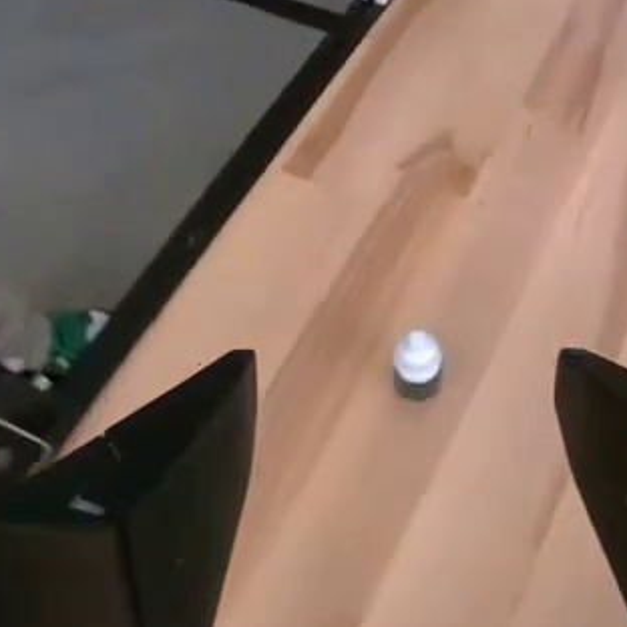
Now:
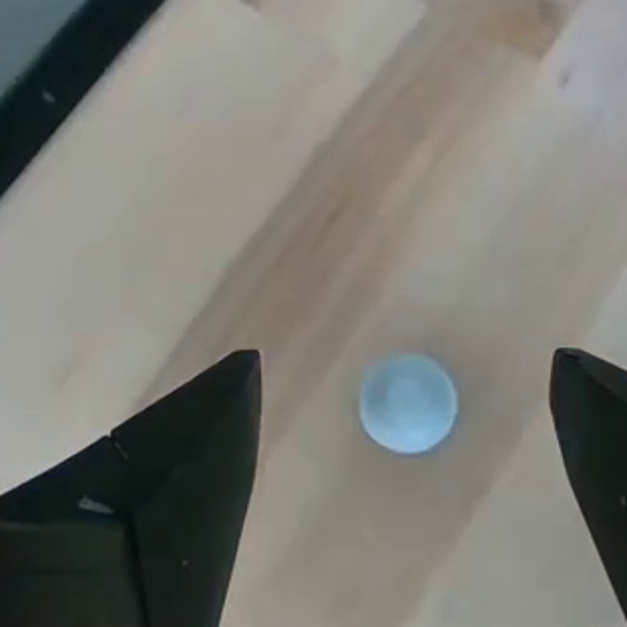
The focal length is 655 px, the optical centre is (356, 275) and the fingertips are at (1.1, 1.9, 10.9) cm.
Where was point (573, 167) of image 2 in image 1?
[490, 248]
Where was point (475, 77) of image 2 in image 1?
[433, 207]
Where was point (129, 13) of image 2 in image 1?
[235, 190]
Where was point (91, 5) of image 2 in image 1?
[207, 193]
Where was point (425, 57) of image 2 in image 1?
[405, 199]
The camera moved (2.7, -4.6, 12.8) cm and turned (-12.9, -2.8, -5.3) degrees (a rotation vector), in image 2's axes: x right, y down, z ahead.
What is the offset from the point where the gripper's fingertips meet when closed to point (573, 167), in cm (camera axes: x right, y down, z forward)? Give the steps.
Match in image 1: (490, 248)
Lens distortion: small
Corrected for the turn = (490, 248) rotated by (12.9, 2.8, 5.3) degrees = (538, 110)
Disparity in y = 110 - 167 = -57 px
Pixels from centre = 110 - 275 = -165 px
Depth = (focal length · move down - pixels from centre · move ahead) / disparity = (655 · (-4.6) - (-165) · 12.8) / (-57) = (-3013 - (-2112)) / (-57) = -901 / (-57) = 15.8 cm
Right of the camera = (x - centre x) · depth / focal length = (573 - 356) · 15.8 / 655 = 5.2 cm
Down from the camera = (y - centre y) · depth / focal length = (167 - 275) · 15.8 / 655 = -2.6 cm
Offset = (right, down, depth) - fingertips = (5.2, -2.6, 15.8) - (1.1, 1.9, 10.9) = (4.1, -4.5, 4.9) cm
Is that point where the fingertips would close? no
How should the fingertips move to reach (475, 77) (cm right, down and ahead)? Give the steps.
Match in image 1: (433, 207)
Lens distortion: small, but the parallax is too slight for a reliable depth
Estimated depth ≈ 16.8 cm
Right of the camera = (x - centre x) · depth / focal length = (475 - 356) · 16.8 / 655 = 3.1 cm
Down from the camera = (y - centre y) · depth / focal length = (77 - 275) · 16.8 / 655 = -5.1 cm
Offset = (right, down, depth) - fingertips = (3.1, -5.1, 16.8) - (1.1, 1.9, 10.9) = (2.0, -7.0, 5.9) cm
Is that point where the fingertips would close? no
